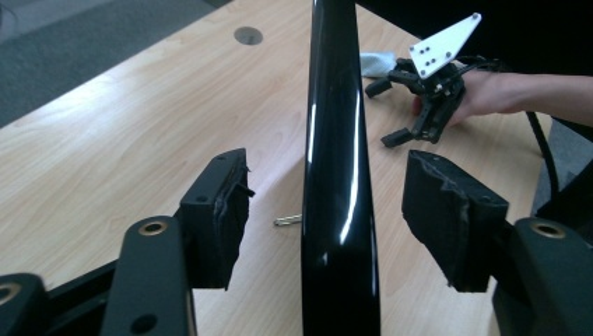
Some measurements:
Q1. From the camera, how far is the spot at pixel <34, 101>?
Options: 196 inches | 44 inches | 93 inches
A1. 44 inches

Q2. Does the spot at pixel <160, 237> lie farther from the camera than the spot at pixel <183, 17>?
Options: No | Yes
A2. No

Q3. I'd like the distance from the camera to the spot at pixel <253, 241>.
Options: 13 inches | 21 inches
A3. 13 inches

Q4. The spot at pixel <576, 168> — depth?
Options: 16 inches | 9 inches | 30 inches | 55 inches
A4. 55 inches

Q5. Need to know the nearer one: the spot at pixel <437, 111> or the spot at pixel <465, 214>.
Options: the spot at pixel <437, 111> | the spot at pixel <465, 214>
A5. the spot at pixel <465, 214>

